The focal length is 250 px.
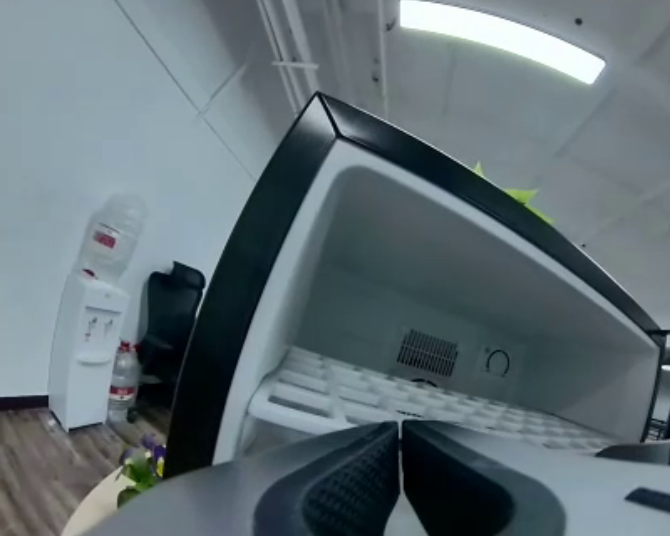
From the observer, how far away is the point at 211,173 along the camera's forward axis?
209.3 cm

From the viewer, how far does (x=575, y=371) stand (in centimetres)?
22.0

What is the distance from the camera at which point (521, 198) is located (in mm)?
268

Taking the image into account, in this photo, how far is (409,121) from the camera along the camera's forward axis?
3.03m

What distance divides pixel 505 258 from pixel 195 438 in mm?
189

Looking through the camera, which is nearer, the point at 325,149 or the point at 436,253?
the point at 325,149

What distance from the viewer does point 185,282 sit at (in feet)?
6.54

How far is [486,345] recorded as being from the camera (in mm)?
317

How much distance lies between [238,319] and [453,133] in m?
3.60

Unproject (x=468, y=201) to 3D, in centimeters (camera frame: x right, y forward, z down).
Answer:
(6.7, 11.9, -3.6)

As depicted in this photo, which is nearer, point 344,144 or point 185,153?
point 344,144

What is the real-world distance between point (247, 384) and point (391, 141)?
128 millimetres

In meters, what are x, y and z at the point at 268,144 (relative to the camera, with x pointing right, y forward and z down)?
(-0.709, 2.585, -1.265)

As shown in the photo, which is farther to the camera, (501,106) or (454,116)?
(454,116)

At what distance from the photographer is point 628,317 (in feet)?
0.40

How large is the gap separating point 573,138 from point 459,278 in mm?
3363

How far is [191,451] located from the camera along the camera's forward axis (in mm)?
88
